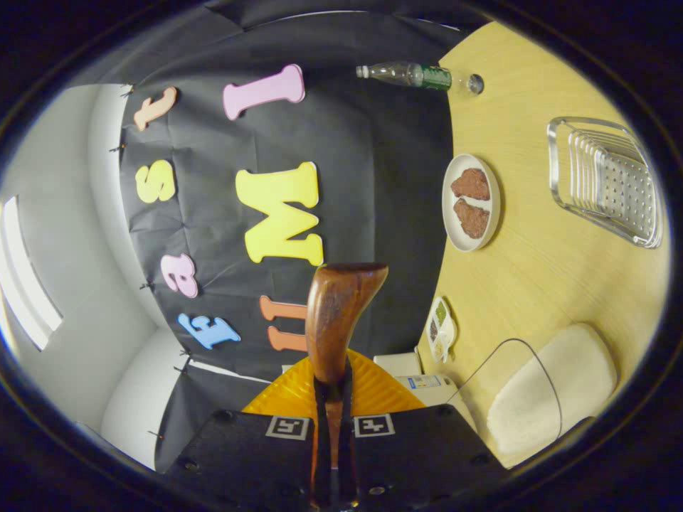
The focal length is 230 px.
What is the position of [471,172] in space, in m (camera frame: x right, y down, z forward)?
(0.237, -0.172, 0.342)

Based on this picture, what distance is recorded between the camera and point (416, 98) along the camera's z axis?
48.9cm

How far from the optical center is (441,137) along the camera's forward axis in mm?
531

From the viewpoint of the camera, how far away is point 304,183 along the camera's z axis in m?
0.64

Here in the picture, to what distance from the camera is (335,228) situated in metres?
0.68

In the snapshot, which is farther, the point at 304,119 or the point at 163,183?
the point at 163,183

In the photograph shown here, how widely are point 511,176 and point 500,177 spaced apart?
0.098 feet

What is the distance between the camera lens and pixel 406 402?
2.87 inches

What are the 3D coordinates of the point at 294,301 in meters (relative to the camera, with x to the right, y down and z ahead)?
(-0.167, 0.185, 0.802)

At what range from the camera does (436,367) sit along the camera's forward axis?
1.761ft

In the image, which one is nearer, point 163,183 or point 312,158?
point 312,158

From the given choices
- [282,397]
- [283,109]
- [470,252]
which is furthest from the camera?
[283,109]

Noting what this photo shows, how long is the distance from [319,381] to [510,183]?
13.99 inches

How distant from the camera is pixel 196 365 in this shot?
1.03 meters

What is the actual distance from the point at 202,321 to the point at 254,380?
447 millimetres

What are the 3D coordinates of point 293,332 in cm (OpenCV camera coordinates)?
(-19.0, 34.8, 86.0)

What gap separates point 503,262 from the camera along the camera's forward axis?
0.951 ft

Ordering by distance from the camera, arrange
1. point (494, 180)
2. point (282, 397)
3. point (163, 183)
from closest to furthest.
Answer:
point (282, 397) < point (494, 180) < point (163, 183)

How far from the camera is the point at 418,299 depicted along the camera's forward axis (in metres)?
0.72

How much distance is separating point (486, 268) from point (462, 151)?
274 mm

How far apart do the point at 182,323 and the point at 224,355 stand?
0.990 ft

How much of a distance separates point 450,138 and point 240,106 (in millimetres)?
654

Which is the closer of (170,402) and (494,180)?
(494,180)
